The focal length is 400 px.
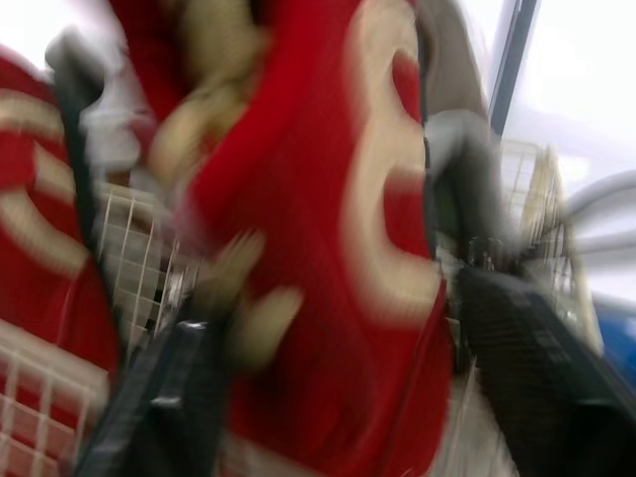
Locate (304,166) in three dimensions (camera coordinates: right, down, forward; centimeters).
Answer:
(-0.3, -1.3, 7.3)

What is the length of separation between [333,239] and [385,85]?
3.8 cm

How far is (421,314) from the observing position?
9.1 cm

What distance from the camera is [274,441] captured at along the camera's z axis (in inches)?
3.57

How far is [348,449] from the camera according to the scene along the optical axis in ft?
0.289

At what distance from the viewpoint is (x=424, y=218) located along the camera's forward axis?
0.097m

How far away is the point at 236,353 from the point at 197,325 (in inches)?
0.57

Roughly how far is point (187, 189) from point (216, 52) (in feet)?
0.099

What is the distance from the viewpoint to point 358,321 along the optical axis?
0.081m

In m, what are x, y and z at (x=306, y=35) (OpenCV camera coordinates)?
(-0.002, -0.038, 0.075)

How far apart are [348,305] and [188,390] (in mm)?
33

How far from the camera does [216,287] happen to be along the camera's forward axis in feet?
0.256

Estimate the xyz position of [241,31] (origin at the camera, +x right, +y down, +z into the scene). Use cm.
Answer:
(-1.5, -4.2, 8.0)

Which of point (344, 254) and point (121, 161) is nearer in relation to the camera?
point (344, 254)

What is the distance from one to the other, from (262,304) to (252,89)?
4.3 cm

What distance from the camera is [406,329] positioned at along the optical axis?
8.8 cm

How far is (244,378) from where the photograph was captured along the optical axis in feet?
0.283

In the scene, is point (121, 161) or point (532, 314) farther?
point (121, 161)

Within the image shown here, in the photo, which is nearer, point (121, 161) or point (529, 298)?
point (529, 298)

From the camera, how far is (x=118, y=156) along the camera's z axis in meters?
0.182

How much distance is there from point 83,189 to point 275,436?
14.8 centimetres
